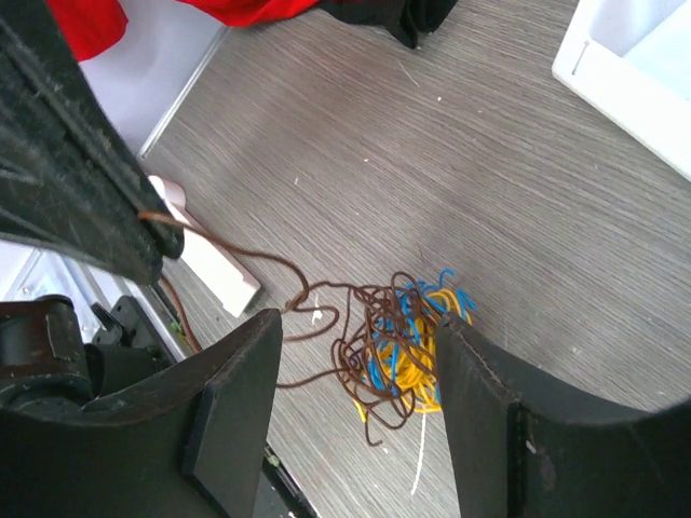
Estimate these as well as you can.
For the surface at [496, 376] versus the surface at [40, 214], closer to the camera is the surface at [496, 376].
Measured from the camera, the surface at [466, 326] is 5.0 inches away.
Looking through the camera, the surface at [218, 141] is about 19.1 inches away.
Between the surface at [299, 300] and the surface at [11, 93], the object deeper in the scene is the surface at [299, 300].
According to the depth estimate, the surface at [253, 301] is 15.8 inches from the camera.
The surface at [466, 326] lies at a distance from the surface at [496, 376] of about 1.5 inches.
